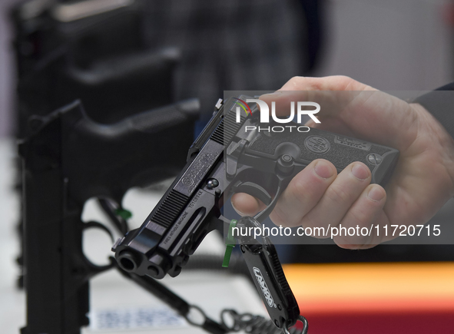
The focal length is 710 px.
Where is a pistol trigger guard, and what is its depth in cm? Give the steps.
Position in the image: (87, 262)
Opposite edges: (95, 275), (96, 221)
Span in pixels = √((96 - 95)² + (275 - 221)²) = 54 px
True span ≈ 4.8 cm
Distance from the camera = focal length × true span / span in pixels = 710 × 4.8 / 54 = 63.1 cm
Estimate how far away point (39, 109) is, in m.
0.818
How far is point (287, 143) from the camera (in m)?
0.485
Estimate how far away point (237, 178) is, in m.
0.487
